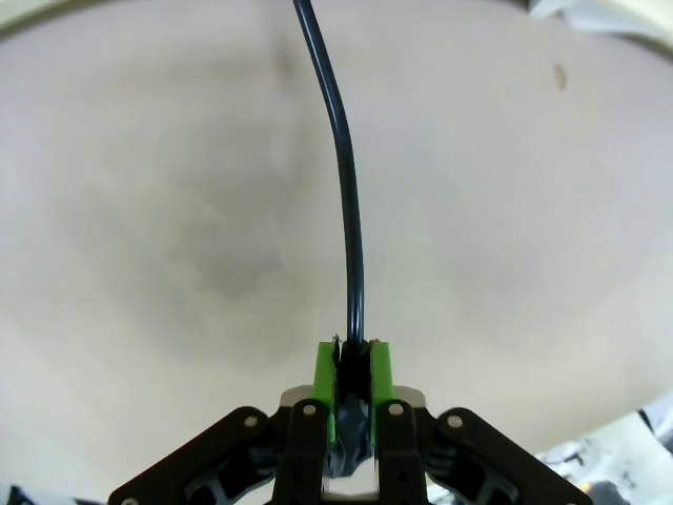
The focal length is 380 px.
Where along the depth axis is the matte brown table @ [159, 233], counting from the camera?
=> The distance from the camera to the matte brown table @ [159, 233] is 7.5 inches.
What depth would a depth sensor at the camera report for the surface at [104, 134]?
=> The estimated depth of the surface at [104, 134] from the camera is 6.4 inches.
What's the depth to the surface at [468, 265]?
=> The depth of the surface at [468, 265] is 8.9 inches.
